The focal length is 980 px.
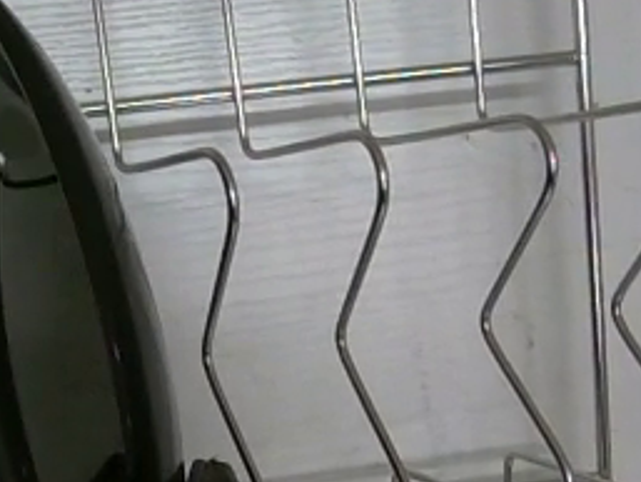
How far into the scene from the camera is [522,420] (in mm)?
285

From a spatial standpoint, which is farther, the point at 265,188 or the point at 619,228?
the point at 619,228

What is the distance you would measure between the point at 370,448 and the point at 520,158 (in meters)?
0.090

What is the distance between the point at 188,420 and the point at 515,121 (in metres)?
0.121

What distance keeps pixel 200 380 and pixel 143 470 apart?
14.0 centimetres

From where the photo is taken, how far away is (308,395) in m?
0.272

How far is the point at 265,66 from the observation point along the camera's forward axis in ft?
0.876

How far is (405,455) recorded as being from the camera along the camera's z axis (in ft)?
0.912

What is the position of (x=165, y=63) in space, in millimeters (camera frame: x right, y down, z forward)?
(-41, -46, 262)

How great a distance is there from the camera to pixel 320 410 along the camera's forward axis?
27.3 cm

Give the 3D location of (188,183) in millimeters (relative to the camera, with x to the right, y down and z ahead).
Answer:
(-36, -15, 264)

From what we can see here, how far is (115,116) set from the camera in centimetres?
25.8

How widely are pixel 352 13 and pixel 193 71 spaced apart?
4.5 centimetres

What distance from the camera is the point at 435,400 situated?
27.9 centimetres

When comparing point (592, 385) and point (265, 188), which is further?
point (592, 385)

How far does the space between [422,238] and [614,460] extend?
0.288 feet

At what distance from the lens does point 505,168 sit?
0.281m

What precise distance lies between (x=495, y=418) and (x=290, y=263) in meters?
0.074

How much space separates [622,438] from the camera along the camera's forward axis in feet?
0.954

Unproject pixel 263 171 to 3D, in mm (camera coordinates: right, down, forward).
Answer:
(-16, -18, 268)
